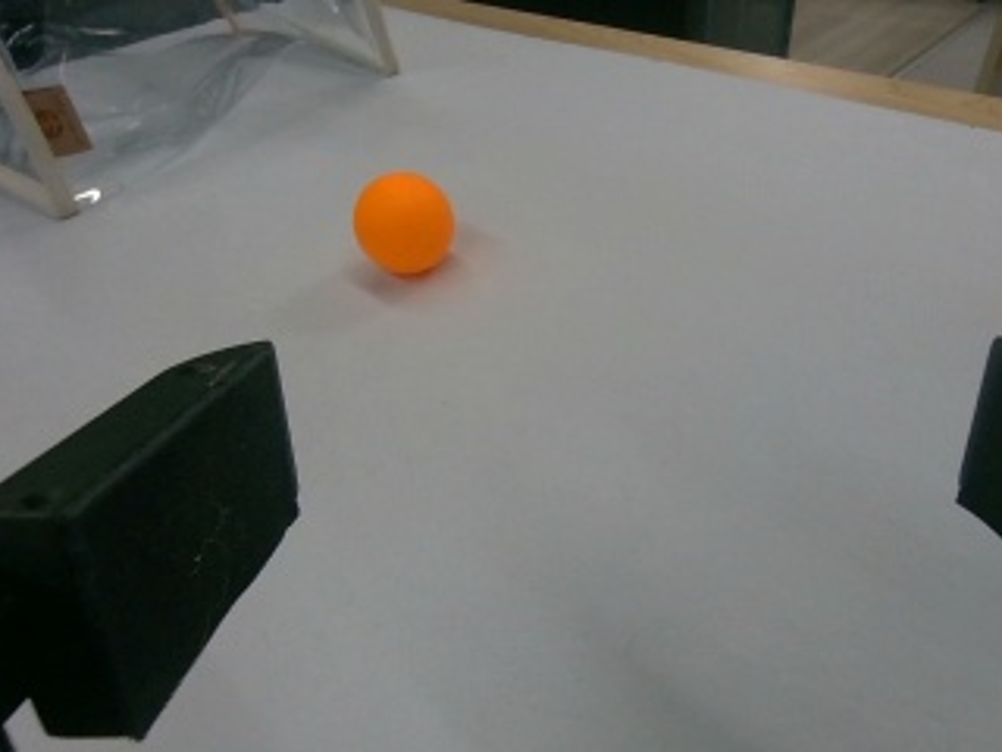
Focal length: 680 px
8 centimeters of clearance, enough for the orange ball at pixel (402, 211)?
yep
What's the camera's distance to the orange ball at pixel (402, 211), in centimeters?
26.2 centimeters
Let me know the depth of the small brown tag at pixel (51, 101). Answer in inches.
12.7 inches
